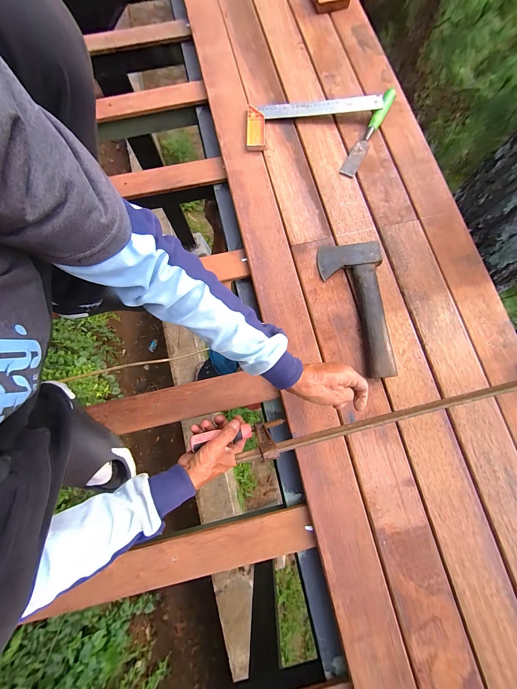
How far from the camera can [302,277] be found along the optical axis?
0.505m

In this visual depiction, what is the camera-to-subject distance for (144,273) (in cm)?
23.7

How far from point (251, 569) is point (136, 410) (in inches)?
93.48

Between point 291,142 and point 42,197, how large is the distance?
59.1cm

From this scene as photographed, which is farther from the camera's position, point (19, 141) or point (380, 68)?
point (380, 68)

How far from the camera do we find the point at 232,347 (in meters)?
0.304

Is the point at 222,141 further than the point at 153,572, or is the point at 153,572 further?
the point at 222,141

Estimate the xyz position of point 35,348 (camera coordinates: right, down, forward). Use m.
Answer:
(-0.188, 0.004, 0.213)

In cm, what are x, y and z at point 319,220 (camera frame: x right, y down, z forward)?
(12.7, -26.0, 52.9)

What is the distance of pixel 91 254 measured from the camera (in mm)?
197

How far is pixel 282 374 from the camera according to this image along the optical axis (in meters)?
0.321

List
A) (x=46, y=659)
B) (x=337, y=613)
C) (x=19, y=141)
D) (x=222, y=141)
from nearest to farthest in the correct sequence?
(x=19, y=141) → (x=337, y=613) → (x=222, y=141) → (x=46, y=659)

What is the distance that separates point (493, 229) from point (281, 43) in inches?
28.17

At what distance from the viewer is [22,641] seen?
1.300 m

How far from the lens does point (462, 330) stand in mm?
477

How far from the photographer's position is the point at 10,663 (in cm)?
122.6

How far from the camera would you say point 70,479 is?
1.313 feet

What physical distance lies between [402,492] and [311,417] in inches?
7.46

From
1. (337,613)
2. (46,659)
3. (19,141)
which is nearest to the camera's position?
(19,141)

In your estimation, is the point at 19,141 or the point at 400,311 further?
the point at 400,311

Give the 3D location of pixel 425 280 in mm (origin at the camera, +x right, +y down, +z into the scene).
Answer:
(326, -126, 494)

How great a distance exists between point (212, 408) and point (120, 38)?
100.9cm

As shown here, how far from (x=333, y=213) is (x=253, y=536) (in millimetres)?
627
